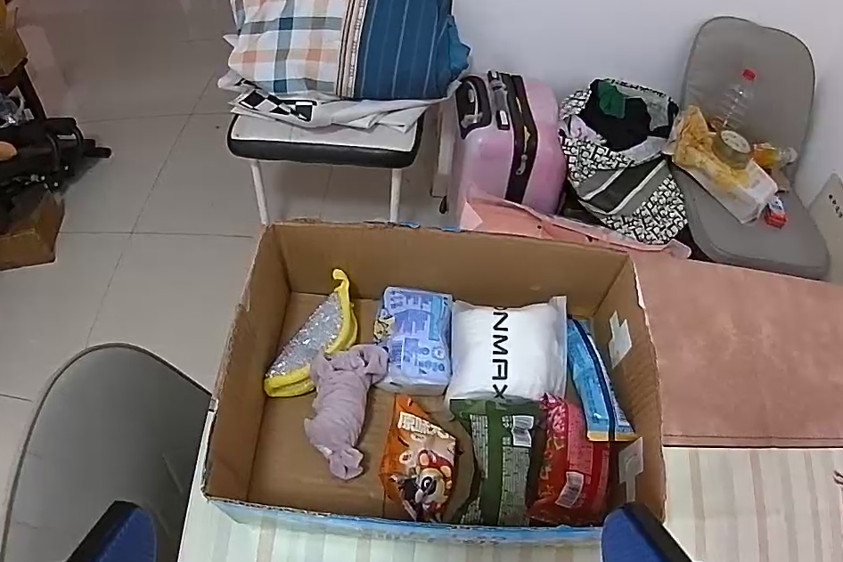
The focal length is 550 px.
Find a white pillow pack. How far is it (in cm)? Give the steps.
Location: (507, 353)
Endpoints: (506, 308), (506, 398)
Size in the image = 398 - 308 = 90 px
Actual size ≈ 7.9 cm
Depth = focal length × actual size / size in the image = 550 × 7.9 / 90 = 48.3 cm
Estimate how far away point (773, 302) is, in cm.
55.8
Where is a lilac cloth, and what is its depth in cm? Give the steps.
Location: (344, 377)
Endpoints: (326, 458), (353, 346)
Size in the image = √((353 - 326)² + (458 - 346)²) = 115 px
Actual size ≈ 9.8 cm
Depth = focal length × actual size / size in the image = 550 × 9.8 / 115 = 46.9 cm
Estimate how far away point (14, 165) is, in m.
1.361
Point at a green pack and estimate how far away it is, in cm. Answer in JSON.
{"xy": [507, 441], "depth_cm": 41.8}
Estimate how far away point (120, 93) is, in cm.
195.1
